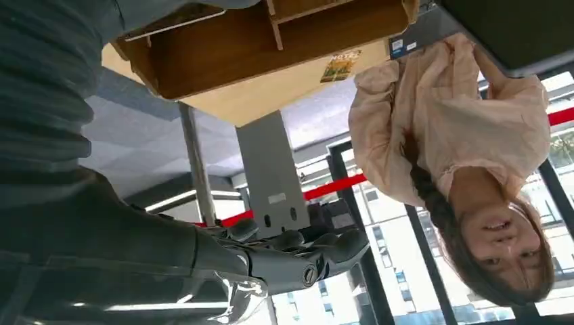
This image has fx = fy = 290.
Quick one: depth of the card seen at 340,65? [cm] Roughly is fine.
about 51 centimetres
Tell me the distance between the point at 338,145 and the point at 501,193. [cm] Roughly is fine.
about 308 centimetres
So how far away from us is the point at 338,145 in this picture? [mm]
about 3718 millimetres
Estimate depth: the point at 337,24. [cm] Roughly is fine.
about 21 centimetres
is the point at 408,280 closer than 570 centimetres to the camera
yep
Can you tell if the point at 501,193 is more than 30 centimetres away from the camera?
yep
